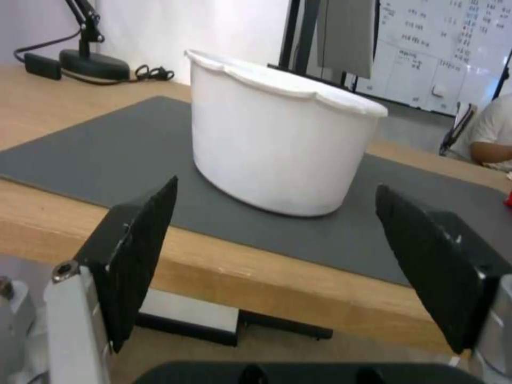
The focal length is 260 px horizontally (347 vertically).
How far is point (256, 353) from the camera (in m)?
1.249
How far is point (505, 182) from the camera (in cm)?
70.1
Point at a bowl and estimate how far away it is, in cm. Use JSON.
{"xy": [278, 149], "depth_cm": 22.8}
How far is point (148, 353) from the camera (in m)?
1.096
